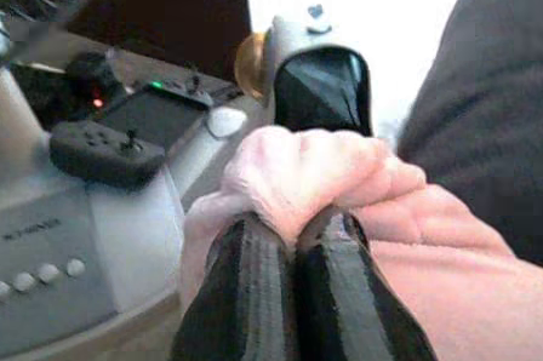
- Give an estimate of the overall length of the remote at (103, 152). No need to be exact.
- The maximum extent of the remote at (103, 152) is roughly 9 cm.
